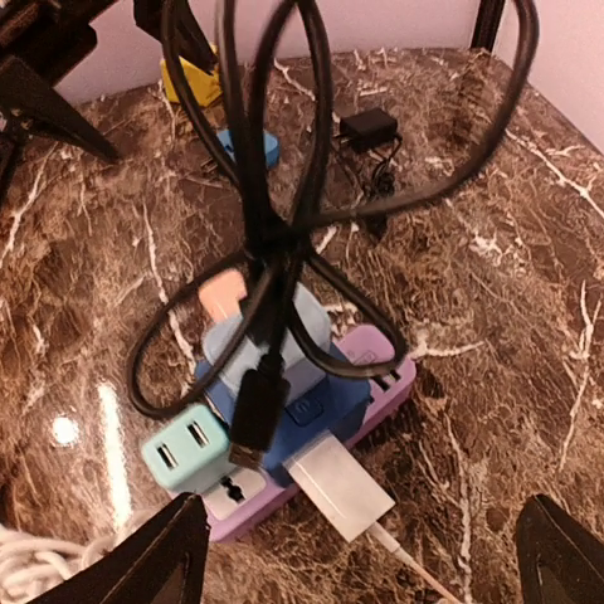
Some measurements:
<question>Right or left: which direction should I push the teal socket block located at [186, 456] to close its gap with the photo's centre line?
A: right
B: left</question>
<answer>A: right</answer>
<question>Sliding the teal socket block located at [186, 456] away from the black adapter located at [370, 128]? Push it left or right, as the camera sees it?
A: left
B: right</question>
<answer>A: left</answer>
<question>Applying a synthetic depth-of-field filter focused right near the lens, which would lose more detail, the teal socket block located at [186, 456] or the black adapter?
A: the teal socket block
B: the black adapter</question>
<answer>B: the black adapter</answer>
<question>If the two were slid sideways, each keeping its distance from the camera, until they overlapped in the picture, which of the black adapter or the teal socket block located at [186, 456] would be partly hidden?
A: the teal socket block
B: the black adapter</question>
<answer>B: the black adapter</answer>
